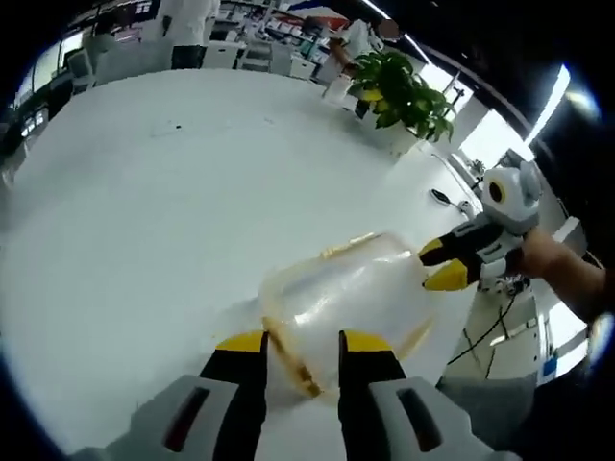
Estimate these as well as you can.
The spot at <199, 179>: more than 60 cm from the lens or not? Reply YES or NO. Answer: NO
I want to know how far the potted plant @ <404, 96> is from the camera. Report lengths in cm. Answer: ~41.7 cm
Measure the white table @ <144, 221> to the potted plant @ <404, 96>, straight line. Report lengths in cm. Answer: ~64.3 cm
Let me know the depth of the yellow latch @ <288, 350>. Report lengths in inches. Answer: ~4.4 in
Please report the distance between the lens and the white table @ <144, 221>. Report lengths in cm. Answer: ~18.3 cm
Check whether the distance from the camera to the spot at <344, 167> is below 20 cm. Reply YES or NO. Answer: NO
